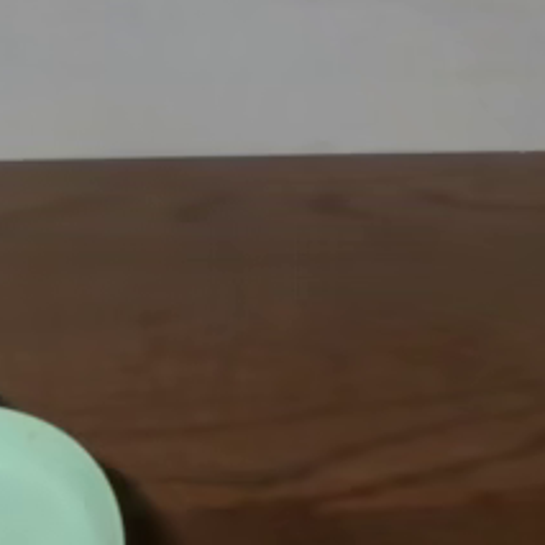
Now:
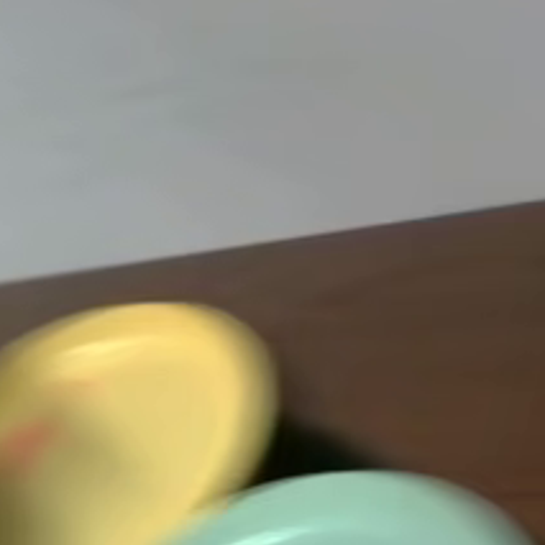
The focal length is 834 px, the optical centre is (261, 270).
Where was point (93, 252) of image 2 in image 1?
out of view
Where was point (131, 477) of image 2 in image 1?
out of view
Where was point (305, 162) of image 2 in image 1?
out of view
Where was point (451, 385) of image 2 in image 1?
[66, 323]
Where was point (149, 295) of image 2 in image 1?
out of view
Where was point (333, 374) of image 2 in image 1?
out of view
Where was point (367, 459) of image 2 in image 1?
out of view
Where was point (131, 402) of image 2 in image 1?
out of view
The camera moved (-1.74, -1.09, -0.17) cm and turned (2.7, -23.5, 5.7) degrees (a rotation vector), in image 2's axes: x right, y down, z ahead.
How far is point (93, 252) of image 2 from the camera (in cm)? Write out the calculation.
In image 1: out of view, so can't triangulate
Depth ≈ 70.1 cm
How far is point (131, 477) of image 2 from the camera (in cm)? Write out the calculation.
In image 1: out of view, so can't triangulate
Depth ≈ 40.8 cm
